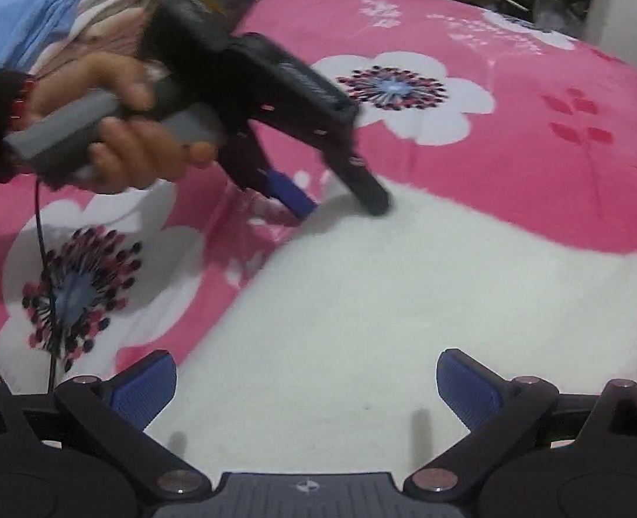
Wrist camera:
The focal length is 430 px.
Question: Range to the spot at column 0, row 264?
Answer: Close to 303 mm.

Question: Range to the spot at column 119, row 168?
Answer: Close to 218 mm.

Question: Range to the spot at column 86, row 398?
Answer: Close to 76 mm.

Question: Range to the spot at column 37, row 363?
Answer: Close to 256 mm.

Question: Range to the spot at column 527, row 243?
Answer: Close to 231 mm.

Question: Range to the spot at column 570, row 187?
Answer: Close to 393 mm.

